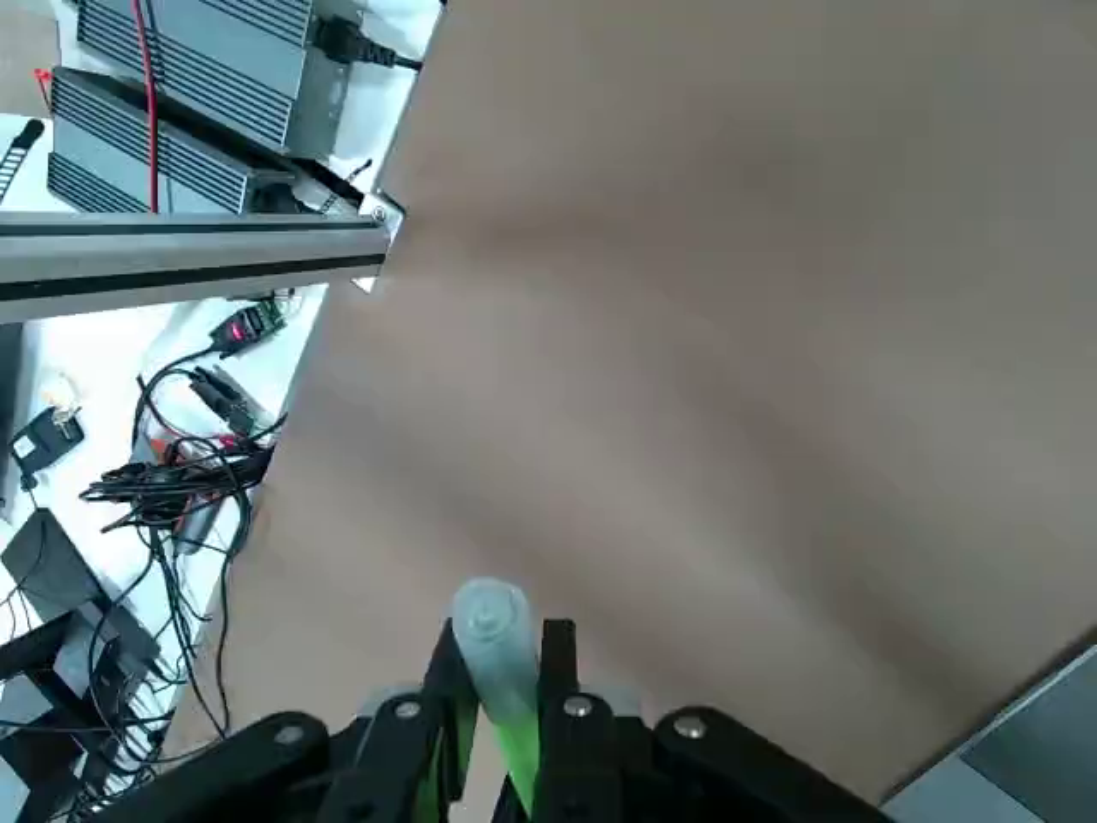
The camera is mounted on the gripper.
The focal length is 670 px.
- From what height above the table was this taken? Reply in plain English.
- The camera is at 477 millimetres.
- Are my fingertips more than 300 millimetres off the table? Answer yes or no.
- yes
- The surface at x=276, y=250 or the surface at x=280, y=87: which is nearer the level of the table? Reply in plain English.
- The surface at x=280, y=87 is lower.
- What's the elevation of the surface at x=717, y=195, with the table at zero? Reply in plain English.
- It's 0 millimetres up.
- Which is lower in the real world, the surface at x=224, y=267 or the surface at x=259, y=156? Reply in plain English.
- The surface at x=259, y=156 is lower.
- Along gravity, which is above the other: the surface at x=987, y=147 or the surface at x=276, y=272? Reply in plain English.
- It's the surface at x=276, y=272.
